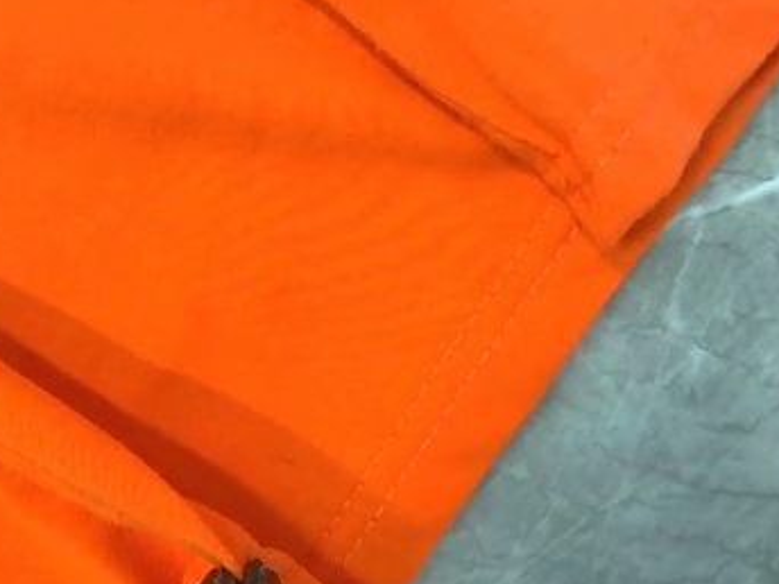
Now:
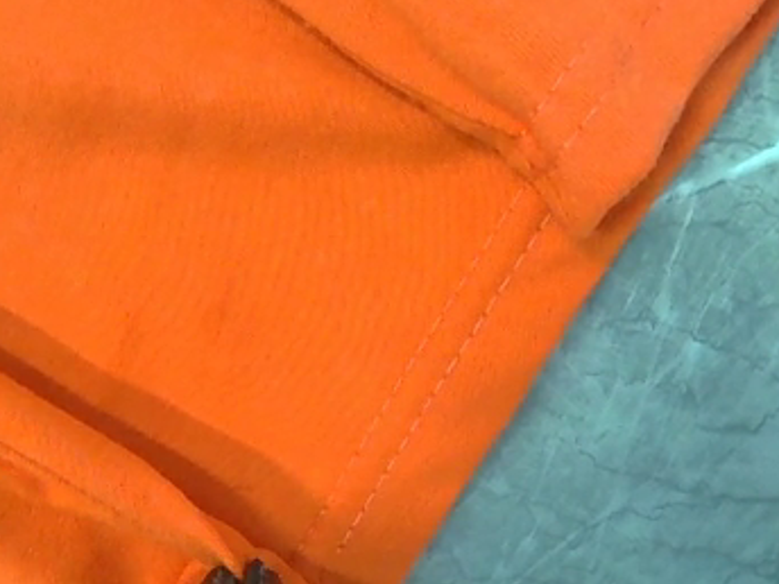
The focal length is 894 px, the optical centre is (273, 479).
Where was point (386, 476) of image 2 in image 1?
[420, 456]
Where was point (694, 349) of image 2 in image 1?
[698, 355]
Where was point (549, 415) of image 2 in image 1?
[568, 408]
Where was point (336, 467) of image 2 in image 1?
[375, 446]
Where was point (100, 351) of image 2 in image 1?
[169, 330]
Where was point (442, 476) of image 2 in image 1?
[471, 459]
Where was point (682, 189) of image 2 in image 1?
[693, 212]
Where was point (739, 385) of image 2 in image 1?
[736, 389]
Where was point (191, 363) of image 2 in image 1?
[250, 345]
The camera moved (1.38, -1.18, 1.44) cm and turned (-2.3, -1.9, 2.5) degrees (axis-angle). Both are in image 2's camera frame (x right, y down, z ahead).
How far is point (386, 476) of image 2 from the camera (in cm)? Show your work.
In image 1: (420, 456)
Lens distortion: small
Corrected for the turn = (420, 456) rotated by (2.3, 1.9, -2.5) degrees = (449, 413)
Disparity in x = 449 - 386 = 63 px
Pixels from centre = 449 - 273 = 176 px
Depth = (focal length · move right - pixels from centre · move ahead) / disparity = (894 · 1.38 - 176 · 1.44) / 63 = (1233.72 - 253.44) / 63 = 980.28 / 63 = 15.6 cm
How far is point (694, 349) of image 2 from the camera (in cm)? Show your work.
In image 1: (698, 355)
Lens distortion: small
Corrected for the turn = (698, 355) rotated by (2.3, 1.9, -2.5) degrees = (731, 296)
Disparity in y = 296 - 349 = -53 px
Pixels from centre = 296 - 479 = -183 px
Depth = (focal length · move down - pixels from centre · move ahead) / disparity = (894 · (-1.18) - (-183) · 1.44) / (-53) = (-1054.92 - (-263.52)) / (-53) = -791.4 / (-53) = 14.9 cm
